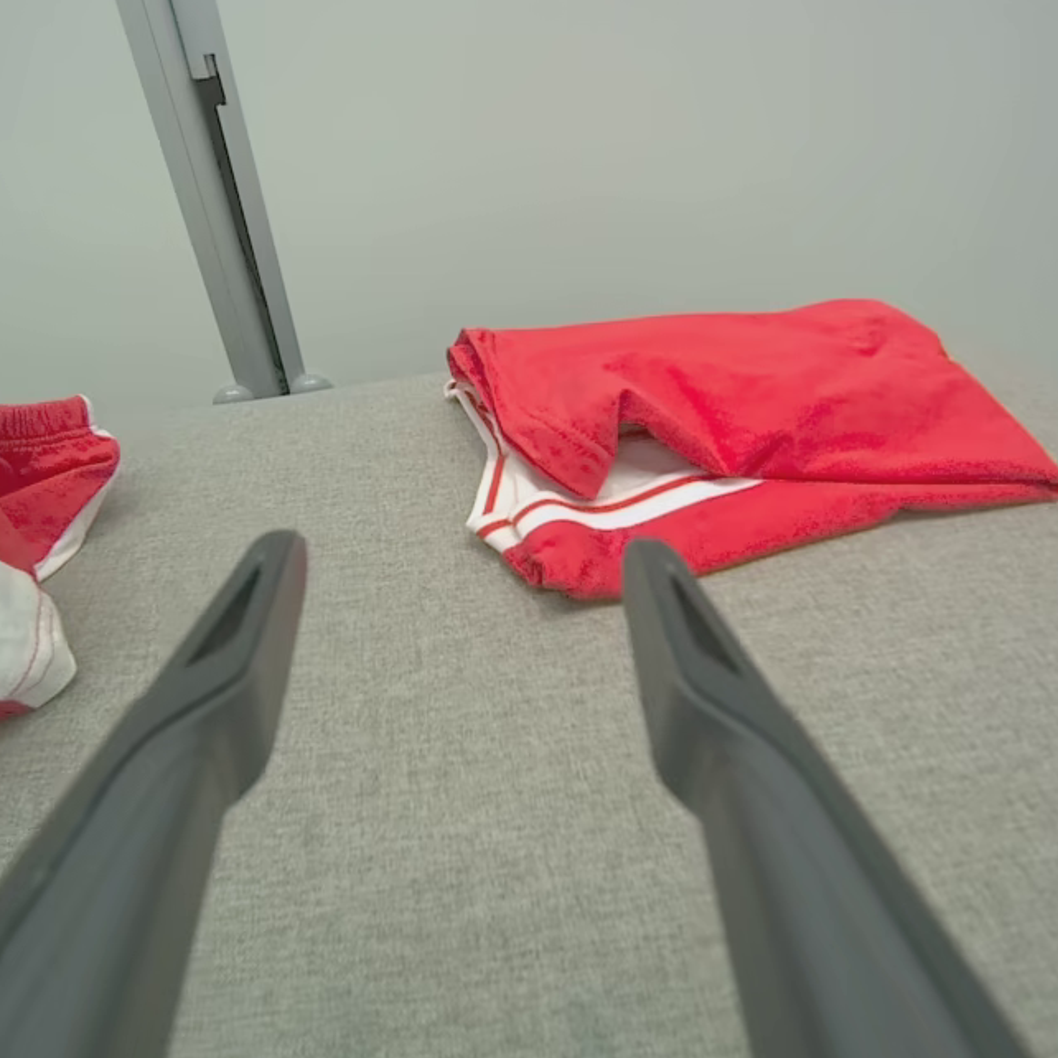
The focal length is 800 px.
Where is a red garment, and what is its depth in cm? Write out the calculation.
Pixel: (735, 434)
Edge pixels: (486, 468), (1018, 425)
Span in pixels = √((1018 − 486)² + (468 − 425)²) = 534 px
Real span ≈ 19.8 cm
Distance from the camera = focal length × real span ÷ span in pixels = 800 × 19.8 ÷ 534 = 29.7 cm
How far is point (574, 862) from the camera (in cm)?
18.8
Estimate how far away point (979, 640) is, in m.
0.230
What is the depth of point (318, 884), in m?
0.188
